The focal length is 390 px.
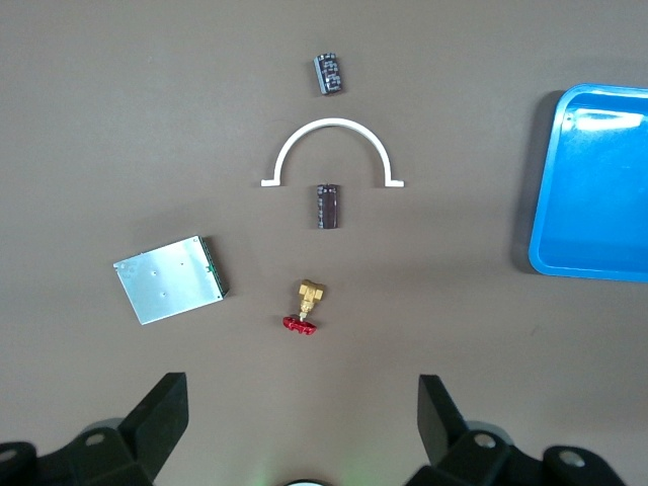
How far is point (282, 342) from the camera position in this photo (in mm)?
618

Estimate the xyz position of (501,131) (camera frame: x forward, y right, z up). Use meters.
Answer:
(0.553, 0.247, 0.165)

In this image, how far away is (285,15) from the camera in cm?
52.0

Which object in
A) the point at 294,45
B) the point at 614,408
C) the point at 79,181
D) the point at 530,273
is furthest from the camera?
the point at 614,408

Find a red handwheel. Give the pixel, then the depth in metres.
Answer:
(300, 326), 0.572 metres

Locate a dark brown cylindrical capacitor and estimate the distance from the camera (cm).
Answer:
[328, 205], 54.9 cm

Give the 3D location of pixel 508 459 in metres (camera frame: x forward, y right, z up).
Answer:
(0.099, 0.046, -0.054)

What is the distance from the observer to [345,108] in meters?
0.55

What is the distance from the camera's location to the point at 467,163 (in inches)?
22.15

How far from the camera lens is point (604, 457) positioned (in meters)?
0.67

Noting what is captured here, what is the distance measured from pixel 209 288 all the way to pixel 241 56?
0.32 metres

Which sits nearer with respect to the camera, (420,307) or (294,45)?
(294,45)

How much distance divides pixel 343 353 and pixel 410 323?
11.6cm

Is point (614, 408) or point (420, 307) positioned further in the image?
point (614, 408)

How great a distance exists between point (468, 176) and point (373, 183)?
5.44 inches

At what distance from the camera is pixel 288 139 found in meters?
0.55

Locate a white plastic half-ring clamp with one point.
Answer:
(334,123)

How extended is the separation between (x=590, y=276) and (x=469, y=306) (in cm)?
17.6

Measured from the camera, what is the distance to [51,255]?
23.00 inches

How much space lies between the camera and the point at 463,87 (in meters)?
0.54
